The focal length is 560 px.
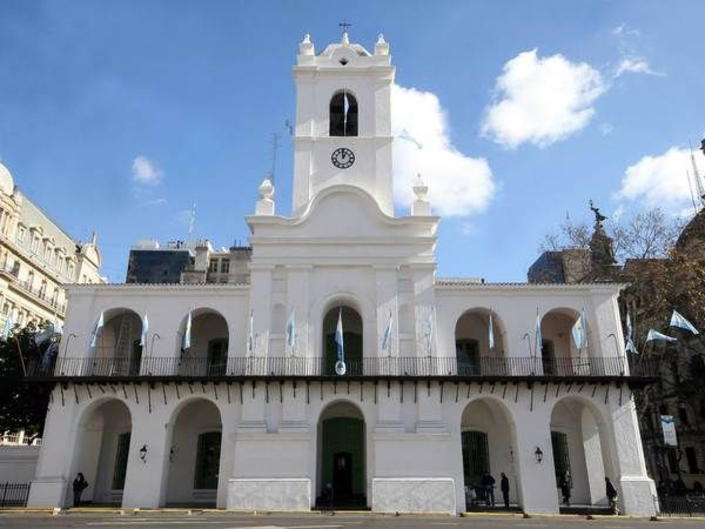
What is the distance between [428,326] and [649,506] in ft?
32.6

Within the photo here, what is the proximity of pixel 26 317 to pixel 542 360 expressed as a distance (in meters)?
35.4

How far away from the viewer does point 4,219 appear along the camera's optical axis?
38.1 meters

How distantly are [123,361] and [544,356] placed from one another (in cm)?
1840

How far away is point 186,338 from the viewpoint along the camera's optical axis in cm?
2170

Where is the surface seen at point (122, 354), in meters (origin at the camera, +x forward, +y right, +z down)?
(24.97, -10.18, 3.96)

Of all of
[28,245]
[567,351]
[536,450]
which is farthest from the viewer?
[28,245]

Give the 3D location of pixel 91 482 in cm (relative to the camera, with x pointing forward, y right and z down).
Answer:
(2297, -1062, 887)

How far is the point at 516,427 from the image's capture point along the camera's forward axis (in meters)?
21.1

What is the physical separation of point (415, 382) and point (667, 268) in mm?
13714

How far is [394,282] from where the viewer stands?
22.9m

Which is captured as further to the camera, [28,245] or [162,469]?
[28,245]

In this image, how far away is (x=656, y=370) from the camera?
28859 mm

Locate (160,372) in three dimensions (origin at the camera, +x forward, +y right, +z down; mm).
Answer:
(22359, -7631, 4290)

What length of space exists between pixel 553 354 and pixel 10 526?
2098cm

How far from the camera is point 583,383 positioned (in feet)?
70.6

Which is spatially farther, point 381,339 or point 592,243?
point 592,243

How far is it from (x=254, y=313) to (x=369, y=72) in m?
12.8

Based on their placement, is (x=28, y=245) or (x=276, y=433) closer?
(x=276, y=433)

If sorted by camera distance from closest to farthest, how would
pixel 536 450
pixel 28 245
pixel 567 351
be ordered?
pixel 536 450 < pixel 567 351 < pixel 28 245

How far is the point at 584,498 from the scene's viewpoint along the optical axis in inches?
908

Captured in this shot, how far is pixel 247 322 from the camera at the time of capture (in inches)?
903

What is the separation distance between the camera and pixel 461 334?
2509 centimetres
